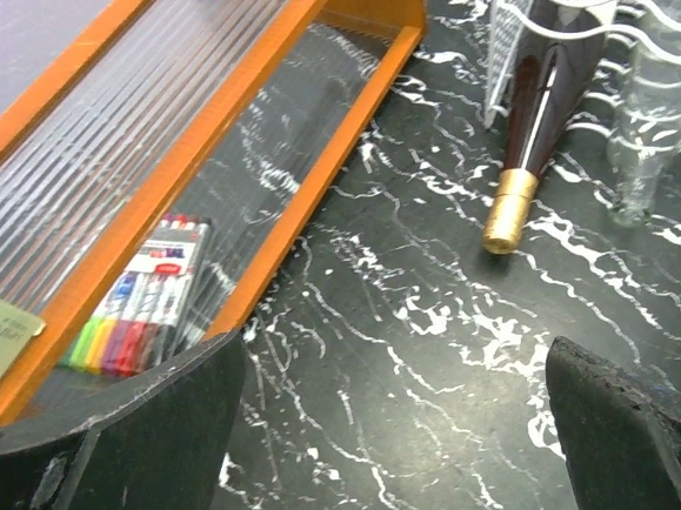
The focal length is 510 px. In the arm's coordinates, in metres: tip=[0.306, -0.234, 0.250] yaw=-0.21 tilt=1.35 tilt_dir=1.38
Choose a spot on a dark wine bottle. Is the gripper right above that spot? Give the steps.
Dark wine bottle: pixel (556, 64)
Spot straight below the gripper: (420, 463)
Offset right in the image ≈ 0.120 m
Offset up in the image ≈ 0.301 m
Image right, in the arm's axes = (cos(yaw), sin(yaw)) = (cos(-0.21), sin(-0.21)) = (0.978, -0.208)
Image up, in the arm's axes = (-sin(yaw), cos(yaw)) = (0.208, 0.978)
Move = offset right · image right + offset up · image up = 0.120 · (0.978, -0.208) + 0.301 · (0.208, 0.978) = (0.180, 0.269) m
Goal = tip + move = (0.306, -0.234) + (0.180, 0.269) = (0.486, 0.035) m
Length of the move = √(0.180² + 0.269²) = 0.324 m
Lined up (within 0.02 m)? 0.324 ≥ 0.02, so no
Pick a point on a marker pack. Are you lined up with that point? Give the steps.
Marker pack: pixel (124, 343)
Spot straight below the gripper: (420, 463)
Offset right in the image ≈ -0.221 m
Offset up in the image ≈ 0.083 m
Image right, in the arm's axes = (cos(yaw), sin(yaw)) = (cos(-0.21), sin(-0.21)) = (0.978, -0.208)
Image up, in the arm's axes = (-sin(yaw), cos(yaw)) = (0.208, 0.978)
Move = offset right · image right + offset up · image up = -0.221 · (0.978, -0.208) + 0.083 · (0.208, 0.978) = (-0.199, 0.127) m
Goal = tip + move = (0.306, -0.234) + (-0.199, 0.127) = (0.107, -0.107) m
Length of the move = √((-0.199)² + 0.127²) = 0.236 m
Lined up (within 0.02 m)? 0.236 ≥ 0.02, so no
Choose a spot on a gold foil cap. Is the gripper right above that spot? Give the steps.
Gold foil cap: pixel (518, 182)
Spot straight below the gripper: (420, 463)
Offset right in the image ≈ 0.080 m
Offset up in the image ≈ 0.198 m
Image right, in the arm's axes = (cos(yaw), sin(yaw)) = (cos(-0.21), sin(-0.21)) = (0.978, -0.208)
Image up, in the arm's axes = (-sin(yaw), cos(yaw)) = (0.208, 0.978)
Move = offset right · image right + offset up · image up = 0.080 · (0.978, -0.208) + 0.198 · (0.208, 0.978) = (0.119, 0.177) m
Goal = tip + move = (0.306, -0.234) + (0.119, 0.177) = (0.425, -0.057) m
Length of the move = √(0.119² + 0.177²) = 0.213 m
Lined up (within 0.02 m)? 0.213 ≥ 0.02, so no
